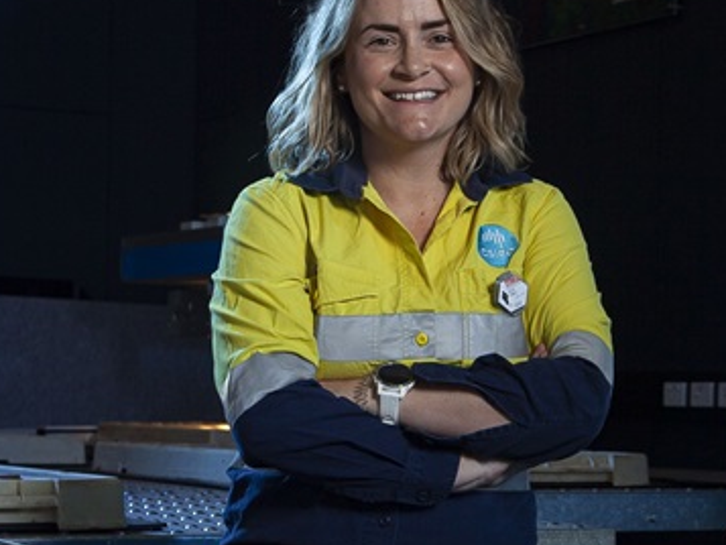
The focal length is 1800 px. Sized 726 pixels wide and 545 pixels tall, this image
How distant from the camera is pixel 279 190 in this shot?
5.73 feet

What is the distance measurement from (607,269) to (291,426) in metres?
3.20

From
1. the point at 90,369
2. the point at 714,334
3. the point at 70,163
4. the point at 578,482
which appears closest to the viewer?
the point at 578,482

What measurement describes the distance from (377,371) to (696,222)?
2.76 m

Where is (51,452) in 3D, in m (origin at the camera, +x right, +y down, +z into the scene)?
(-0.63, 0.37, 3.74)

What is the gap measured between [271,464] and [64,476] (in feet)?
2.16

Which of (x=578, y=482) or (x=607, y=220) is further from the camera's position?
(x=607, y=220)

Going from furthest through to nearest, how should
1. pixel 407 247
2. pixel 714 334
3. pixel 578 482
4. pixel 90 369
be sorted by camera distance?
pixel 90 369, pixel 714 334, pixel 578 482, pixel 407 247

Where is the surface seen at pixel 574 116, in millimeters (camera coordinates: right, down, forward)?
(581, -429, 4932)

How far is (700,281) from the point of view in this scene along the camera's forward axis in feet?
14.2

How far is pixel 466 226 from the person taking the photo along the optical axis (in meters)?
1.77

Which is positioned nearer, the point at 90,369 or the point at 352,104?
the point at 352,104

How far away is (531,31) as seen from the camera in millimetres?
5090

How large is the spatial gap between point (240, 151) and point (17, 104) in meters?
0.88

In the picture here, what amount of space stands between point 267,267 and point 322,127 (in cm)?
16

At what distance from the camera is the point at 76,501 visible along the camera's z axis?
2.19 meters

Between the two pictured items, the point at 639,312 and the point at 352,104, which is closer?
the point at 352,104

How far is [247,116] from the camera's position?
673cm

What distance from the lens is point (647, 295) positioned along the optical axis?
455 cm

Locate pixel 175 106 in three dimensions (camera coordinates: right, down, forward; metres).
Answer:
(-0.73, -0.65, 7.19)

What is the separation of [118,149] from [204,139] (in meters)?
0.33

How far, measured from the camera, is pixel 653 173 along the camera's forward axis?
4550mm

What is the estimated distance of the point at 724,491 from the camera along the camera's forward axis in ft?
8.89
